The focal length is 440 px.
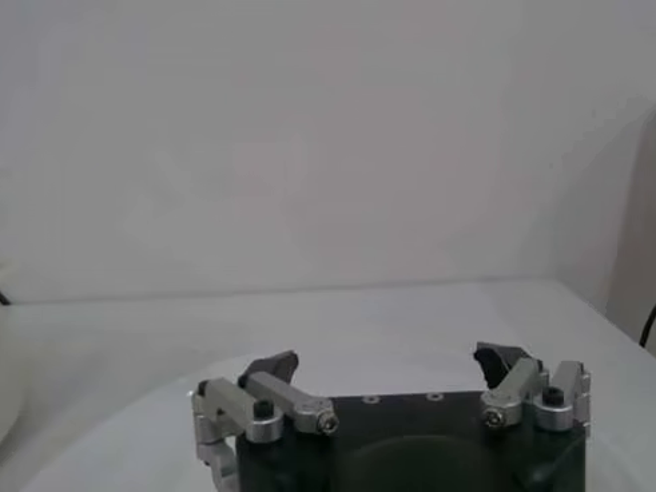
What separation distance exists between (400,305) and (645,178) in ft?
1.116

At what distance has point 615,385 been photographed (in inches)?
12.58

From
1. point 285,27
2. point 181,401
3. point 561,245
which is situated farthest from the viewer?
point 561,245

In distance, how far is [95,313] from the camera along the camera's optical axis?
1.867 feet

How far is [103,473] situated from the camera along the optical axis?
26.0 cm

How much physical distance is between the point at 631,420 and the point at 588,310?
7.66 inches

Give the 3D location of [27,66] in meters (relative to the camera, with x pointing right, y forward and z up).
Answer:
(-0.343, 0.535, 0.206)

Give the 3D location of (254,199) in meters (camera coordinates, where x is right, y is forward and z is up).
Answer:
(-0.090, 0.559, 0.057)

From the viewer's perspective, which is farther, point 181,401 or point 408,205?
point 408,205

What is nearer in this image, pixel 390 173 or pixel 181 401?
pixel 181 401

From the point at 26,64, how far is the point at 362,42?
0.387m

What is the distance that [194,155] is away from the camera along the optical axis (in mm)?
549

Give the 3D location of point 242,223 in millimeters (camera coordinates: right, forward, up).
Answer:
(-107, 570, 28)

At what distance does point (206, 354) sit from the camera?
0.439 metres

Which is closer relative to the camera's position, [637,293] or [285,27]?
[285,27]

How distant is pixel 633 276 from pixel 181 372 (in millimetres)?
557

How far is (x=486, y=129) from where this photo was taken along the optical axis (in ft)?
1.670

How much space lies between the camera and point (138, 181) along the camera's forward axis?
1.850 feet

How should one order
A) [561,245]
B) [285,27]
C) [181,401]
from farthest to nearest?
[561,245] → [285,27] → [181,401]

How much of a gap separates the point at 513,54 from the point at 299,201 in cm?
30.0

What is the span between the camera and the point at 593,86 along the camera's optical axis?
483mm

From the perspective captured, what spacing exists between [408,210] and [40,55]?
46.1 cm

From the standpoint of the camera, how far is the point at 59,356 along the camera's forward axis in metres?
0.462
